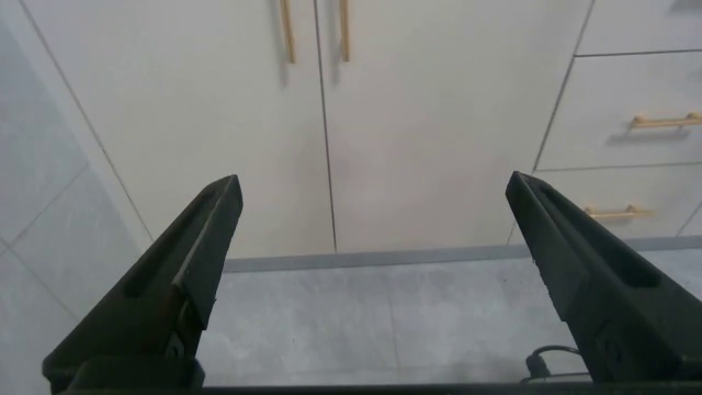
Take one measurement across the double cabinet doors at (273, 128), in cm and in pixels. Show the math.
Actual size: about 78.3 cm
Opposite edges: (92, 128), (546, 128)
Size in pixels = 546 - 92 = 454 px
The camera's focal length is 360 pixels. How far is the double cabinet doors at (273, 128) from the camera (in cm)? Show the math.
Distance from the camera = focal length * actual size / size in pixels = 360 * 78.3 / 454 = 62.1 cm
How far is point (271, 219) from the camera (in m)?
0.743
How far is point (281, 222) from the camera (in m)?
0.748
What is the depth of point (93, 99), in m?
0.564
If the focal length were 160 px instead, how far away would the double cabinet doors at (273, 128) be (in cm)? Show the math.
Distance from the camera = focal length * actual size / size in pixels = 160 * 78.3 / 454 = 27.6 cm
